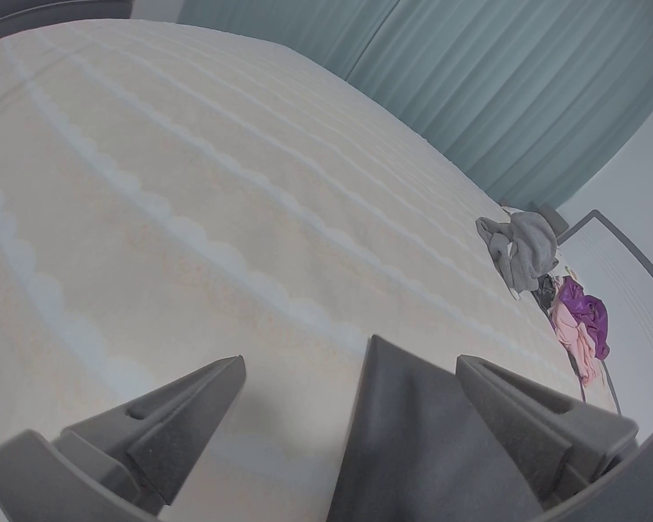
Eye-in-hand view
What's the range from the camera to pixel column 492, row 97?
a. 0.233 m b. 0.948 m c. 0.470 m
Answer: b.
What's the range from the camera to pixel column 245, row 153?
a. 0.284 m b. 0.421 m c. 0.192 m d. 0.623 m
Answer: c.
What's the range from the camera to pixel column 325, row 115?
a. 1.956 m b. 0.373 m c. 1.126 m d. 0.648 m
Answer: b.
